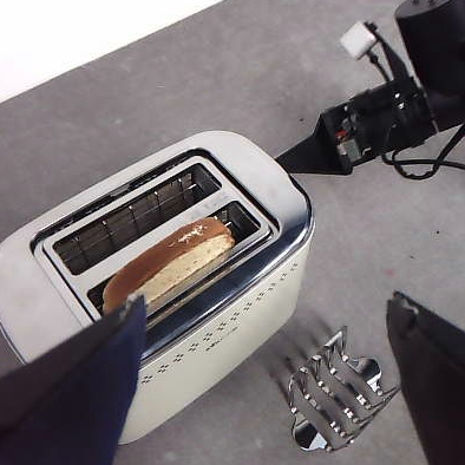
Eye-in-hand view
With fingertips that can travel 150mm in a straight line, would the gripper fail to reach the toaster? Yes.
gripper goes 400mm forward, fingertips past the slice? Yes.
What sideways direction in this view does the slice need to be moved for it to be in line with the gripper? Right.
